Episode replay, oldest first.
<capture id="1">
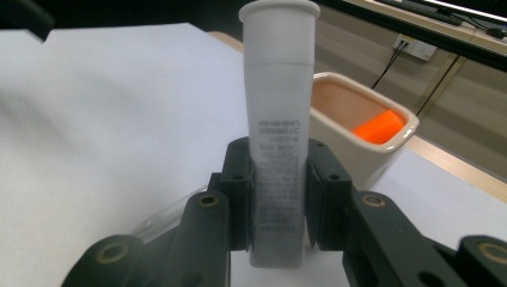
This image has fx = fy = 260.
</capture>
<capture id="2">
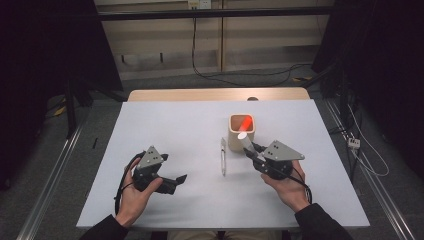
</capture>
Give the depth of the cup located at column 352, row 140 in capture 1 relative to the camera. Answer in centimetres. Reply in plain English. 14.0 centimeters.
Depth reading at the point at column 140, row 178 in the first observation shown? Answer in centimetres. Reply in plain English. The depth is 22.3 centimeters.
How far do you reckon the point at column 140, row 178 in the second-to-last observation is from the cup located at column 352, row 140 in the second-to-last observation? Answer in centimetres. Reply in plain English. ~17.5 centimeters
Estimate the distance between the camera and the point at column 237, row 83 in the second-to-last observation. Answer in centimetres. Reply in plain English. I'd estimate 40.5 centimeters.
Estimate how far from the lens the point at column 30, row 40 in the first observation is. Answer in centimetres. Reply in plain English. Close to 37.9 centimeters.
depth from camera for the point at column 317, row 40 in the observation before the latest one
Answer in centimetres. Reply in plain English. That's 148.7 centimeters.
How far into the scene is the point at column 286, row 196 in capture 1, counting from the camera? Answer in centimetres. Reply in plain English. The camera is 8.7 centimeters from the point at column 286, row 196 in capture 1.
